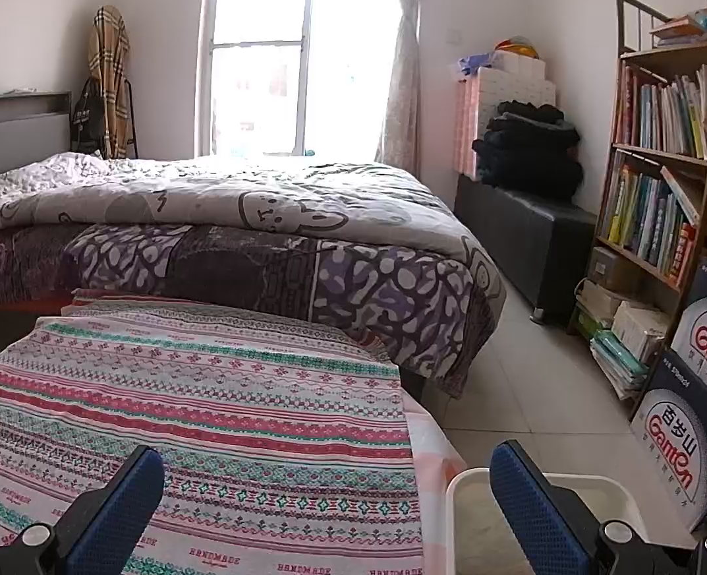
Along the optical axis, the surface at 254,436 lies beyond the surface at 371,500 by 2.5 in.
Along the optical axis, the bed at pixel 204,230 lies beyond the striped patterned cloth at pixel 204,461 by 16.3 in.
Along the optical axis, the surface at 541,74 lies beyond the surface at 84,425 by 62.3 in.
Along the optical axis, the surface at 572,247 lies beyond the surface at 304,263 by 20.9 in.
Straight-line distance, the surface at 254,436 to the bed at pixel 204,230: 19.6 in.
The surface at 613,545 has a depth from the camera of 2.2 in.
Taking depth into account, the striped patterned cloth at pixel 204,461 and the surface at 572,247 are 50.7 in apart.
